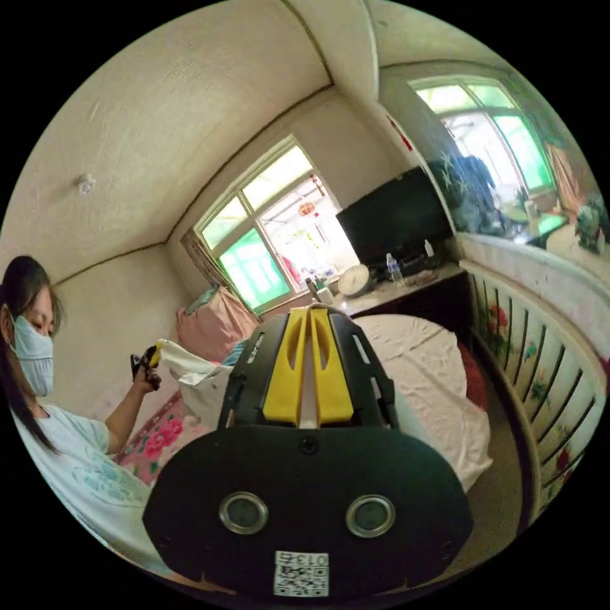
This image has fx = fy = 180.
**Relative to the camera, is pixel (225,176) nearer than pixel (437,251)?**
No.

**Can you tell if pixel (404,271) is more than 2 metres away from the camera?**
No.

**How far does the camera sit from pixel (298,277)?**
2.27 metres.

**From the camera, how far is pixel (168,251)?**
2.50 metres.

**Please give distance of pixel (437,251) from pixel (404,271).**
0.35 metres.

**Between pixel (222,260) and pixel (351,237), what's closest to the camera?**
Pixel (351,237).

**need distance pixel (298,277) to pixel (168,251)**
2.44 metres.

